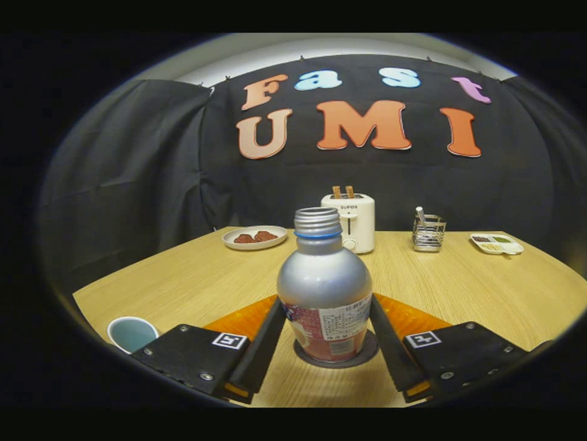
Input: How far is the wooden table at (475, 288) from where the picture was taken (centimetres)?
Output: 22.3
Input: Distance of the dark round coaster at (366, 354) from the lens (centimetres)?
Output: 15.3
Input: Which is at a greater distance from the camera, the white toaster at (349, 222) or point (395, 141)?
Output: point (395, 141)
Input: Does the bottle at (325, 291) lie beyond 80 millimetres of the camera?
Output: yes
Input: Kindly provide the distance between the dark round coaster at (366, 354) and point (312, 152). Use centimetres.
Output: 79.3
